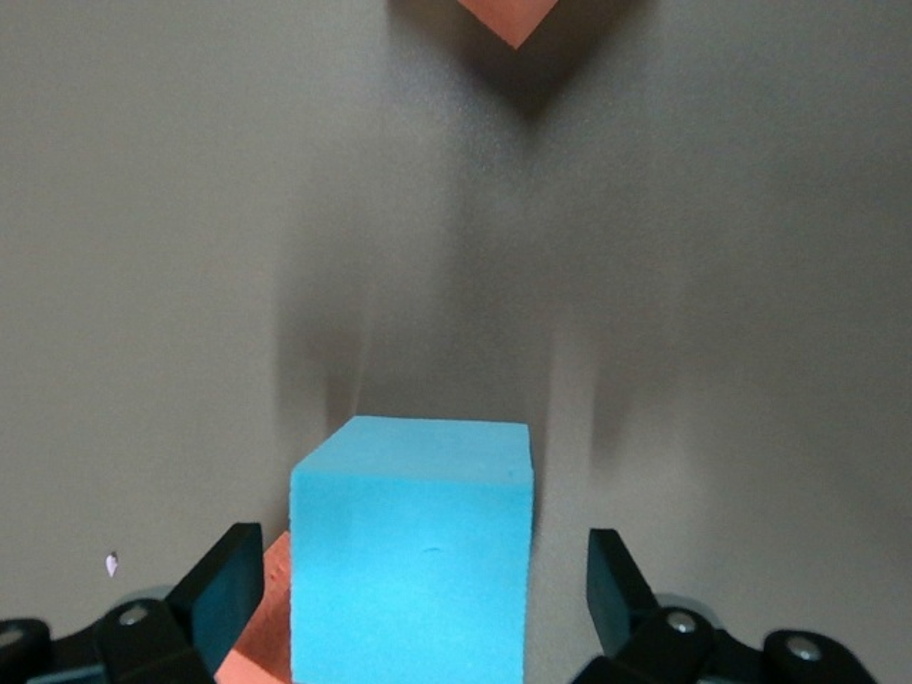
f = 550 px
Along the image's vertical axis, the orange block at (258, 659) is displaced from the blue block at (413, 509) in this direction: down.
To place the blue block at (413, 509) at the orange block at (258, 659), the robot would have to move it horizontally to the left in the image.
